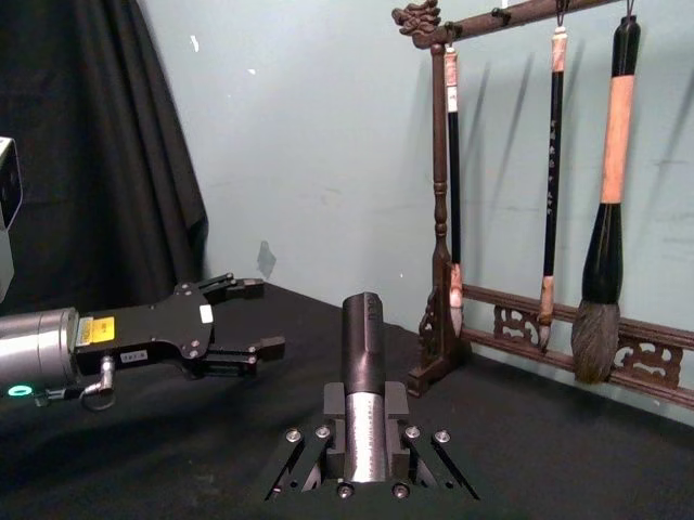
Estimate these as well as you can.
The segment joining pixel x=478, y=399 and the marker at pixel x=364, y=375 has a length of 30 centimetres.
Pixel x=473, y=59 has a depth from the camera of 41 centimetres.
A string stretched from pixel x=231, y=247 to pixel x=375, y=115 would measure 49 centimetres.
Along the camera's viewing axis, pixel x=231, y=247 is 90 centimetres out.
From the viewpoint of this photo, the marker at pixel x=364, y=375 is 16 centimetres away.
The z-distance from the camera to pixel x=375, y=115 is 53 centimetres.
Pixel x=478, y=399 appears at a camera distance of 41 centimetres.
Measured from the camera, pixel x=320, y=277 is 70 centimetres away.
